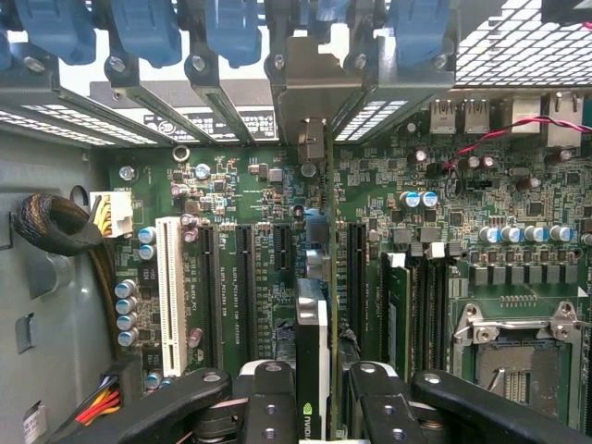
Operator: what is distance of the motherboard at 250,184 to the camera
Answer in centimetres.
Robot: approx. 20.2 cm
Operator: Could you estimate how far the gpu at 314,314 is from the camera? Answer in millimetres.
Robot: approx. 137 mm
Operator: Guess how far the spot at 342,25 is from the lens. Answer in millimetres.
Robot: approx. 91 mm
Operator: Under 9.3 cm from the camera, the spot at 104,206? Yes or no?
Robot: no
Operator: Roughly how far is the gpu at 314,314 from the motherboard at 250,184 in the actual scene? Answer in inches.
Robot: approx. 3.6 in
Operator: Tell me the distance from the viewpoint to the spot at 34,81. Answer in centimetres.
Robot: approx. 9.2 cm
